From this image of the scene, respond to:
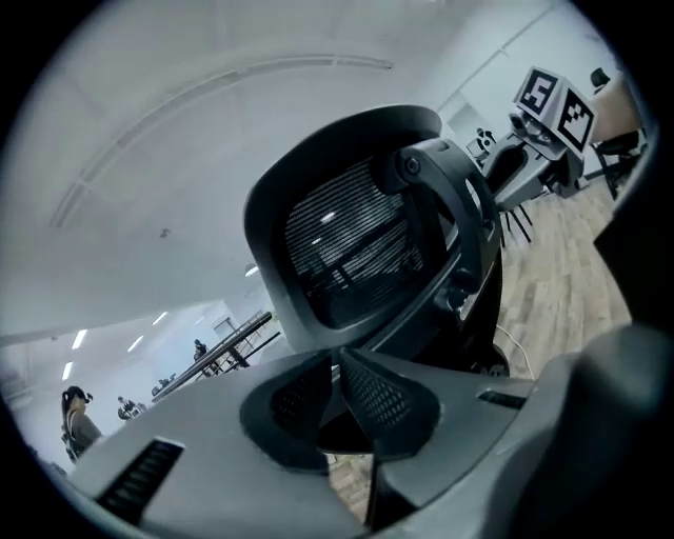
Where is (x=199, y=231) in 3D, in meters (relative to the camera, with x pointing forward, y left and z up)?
(2.730, 2.948, 0.814)

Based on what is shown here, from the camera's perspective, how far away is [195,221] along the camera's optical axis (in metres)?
2.48

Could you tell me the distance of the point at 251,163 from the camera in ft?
7.99

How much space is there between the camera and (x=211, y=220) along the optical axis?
278.8 cm

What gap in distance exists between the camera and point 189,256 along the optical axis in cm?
294.4

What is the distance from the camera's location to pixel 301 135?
2.58 m

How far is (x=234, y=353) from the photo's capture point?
1301 mm

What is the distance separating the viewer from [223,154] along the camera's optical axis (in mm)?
1902

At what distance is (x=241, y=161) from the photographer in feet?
7.43

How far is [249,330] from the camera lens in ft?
4.40
